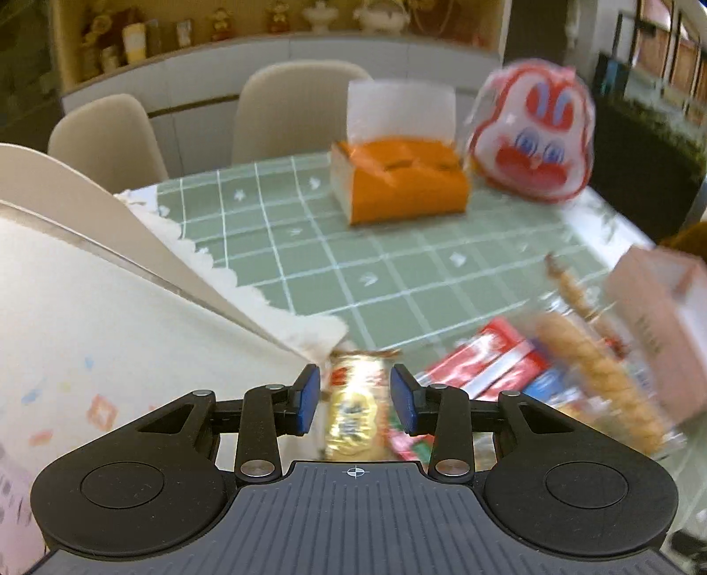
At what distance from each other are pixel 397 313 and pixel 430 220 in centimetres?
14.9

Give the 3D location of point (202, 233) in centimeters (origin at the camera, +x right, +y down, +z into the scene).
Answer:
(-16.9, -6.6, 34.1)

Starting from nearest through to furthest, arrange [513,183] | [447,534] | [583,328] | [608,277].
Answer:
[447,534] < [583,328] < [608,277] < [513,183]

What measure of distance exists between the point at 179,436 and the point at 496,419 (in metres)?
0.086

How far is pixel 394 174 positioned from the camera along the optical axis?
0.329 meters

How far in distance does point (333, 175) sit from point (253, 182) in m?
0.104

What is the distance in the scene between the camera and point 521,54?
1.815 meters

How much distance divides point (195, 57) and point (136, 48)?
269mm

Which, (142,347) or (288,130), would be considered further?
(288,130)

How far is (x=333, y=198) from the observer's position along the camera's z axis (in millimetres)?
395

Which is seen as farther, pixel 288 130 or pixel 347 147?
pixel 288 130

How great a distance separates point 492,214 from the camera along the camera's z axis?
0.395 m

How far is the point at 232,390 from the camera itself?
154mm

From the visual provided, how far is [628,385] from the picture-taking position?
17.4 centimetres

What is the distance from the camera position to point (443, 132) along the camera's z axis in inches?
13.67

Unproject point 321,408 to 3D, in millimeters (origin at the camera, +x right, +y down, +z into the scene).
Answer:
(-21, 76, 206)

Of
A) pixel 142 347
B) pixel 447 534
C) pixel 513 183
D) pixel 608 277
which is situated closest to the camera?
pixel 447 534

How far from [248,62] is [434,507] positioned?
1.158 meters

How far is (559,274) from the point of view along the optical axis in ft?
0.818

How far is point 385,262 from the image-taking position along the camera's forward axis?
0.318 meters

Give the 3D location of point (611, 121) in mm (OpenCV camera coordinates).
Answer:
(1605, -1059, 1373)

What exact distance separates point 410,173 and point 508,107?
0.196 metres

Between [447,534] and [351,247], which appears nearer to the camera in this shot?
[447,534]
